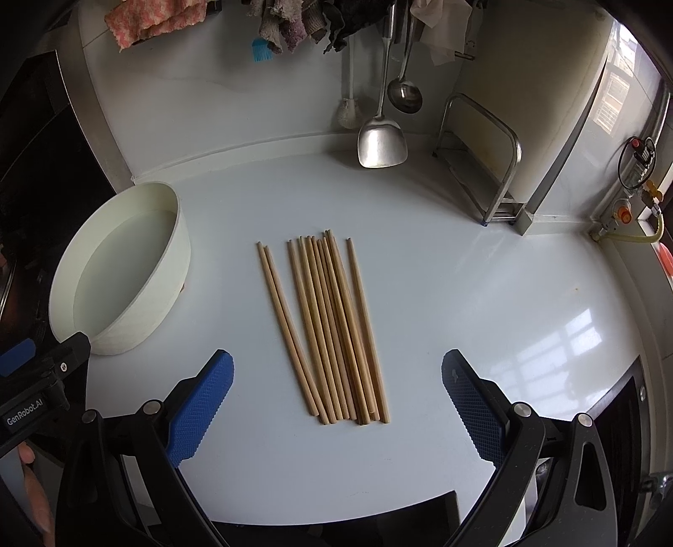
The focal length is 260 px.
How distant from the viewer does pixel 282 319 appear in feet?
0.955

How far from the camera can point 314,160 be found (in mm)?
456

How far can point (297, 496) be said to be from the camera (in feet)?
0.643

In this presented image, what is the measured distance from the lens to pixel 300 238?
0.350m

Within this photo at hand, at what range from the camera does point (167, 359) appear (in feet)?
0.863

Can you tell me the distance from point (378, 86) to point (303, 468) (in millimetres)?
583

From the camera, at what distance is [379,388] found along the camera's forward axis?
0.834ft

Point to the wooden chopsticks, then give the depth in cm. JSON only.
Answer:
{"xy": [328, 332], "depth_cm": 28.4}

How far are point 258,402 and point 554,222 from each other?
1.839ft

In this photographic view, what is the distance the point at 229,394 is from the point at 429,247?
1.057 ft

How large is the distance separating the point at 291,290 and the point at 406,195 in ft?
0.825

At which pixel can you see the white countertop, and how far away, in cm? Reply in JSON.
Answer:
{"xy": [462, 294], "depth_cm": 31.5}

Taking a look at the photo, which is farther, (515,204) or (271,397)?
(515,204)

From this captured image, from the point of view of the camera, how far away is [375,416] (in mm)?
240

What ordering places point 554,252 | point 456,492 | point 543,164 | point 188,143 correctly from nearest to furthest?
point 456,492
point 543,164
point 554,252
point 188,143

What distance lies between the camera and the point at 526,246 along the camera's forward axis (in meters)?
0.362

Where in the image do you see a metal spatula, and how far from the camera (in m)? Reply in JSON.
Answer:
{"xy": [380, 142], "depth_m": 0.397}

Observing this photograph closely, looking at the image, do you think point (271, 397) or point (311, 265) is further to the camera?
point (311, 265)

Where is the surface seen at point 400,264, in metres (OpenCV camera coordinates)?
(0.084, -0.030, 0.337)

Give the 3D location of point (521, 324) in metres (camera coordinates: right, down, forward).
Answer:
(0.257, 0.052, 0.292)
